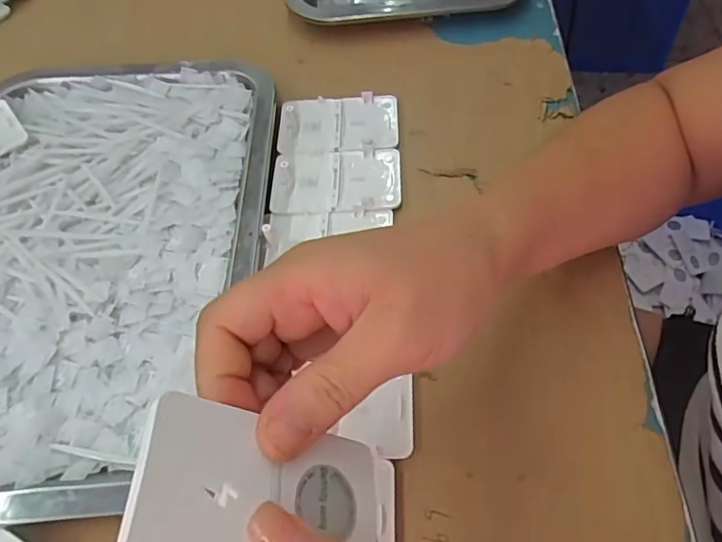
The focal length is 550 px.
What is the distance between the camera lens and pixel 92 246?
1.189 ft

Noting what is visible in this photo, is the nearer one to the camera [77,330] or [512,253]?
[512,253]

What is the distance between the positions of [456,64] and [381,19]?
0.074m

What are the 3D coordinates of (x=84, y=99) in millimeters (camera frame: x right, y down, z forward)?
(-196, -126, 423)

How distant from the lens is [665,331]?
49.3 cm

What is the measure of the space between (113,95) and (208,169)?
106 mm

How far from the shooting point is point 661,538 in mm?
253

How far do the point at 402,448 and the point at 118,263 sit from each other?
202 millimetres

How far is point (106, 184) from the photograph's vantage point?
1.267 feet

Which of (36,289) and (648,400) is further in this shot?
(36,289)

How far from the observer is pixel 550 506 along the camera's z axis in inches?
10.49

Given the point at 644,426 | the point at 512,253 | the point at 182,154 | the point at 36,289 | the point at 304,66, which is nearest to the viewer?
the point at 512,253

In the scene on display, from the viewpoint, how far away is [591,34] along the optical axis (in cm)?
137.1

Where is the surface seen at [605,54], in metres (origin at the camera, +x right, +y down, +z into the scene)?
(0.707, -0.626, 1.453)

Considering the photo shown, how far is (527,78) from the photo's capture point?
0.411m

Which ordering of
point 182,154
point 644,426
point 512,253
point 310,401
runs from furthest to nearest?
point 182,154 → point 644,426 → point 512,253 → point 310,401

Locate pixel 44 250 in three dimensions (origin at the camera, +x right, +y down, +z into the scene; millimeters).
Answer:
(-187, -15, 363)

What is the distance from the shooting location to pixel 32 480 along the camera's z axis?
29.6cm

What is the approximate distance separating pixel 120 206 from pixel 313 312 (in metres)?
0.232

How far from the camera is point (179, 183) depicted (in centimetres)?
38.4

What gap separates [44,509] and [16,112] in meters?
0.280

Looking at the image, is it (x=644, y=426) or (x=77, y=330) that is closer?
(x=644, y=426)

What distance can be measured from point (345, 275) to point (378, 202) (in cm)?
17.9
